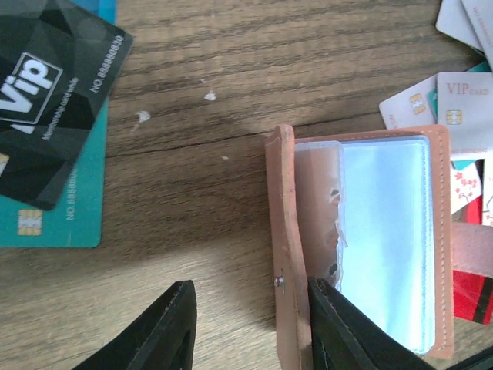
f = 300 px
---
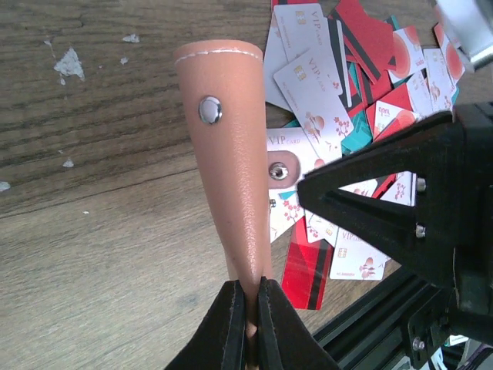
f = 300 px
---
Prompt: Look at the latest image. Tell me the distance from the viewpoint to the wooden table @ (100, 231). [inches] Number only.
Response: 7.3

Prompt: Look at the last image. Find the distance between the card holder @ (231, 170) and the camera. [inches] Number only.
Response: 3.0

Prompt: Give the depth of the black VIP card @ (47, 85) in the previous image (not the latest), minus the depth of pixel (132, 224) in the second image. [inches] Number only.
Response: -2.8

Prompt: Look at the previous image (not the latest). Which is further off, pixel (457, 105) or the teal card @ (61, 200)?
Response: pixel (457, 105)

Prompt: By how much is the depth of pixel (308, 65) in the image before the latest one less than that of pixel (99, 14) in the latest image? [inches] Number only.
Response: 1.0

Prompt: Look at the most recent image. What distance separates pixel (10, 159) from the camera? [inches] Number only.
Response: 6.4

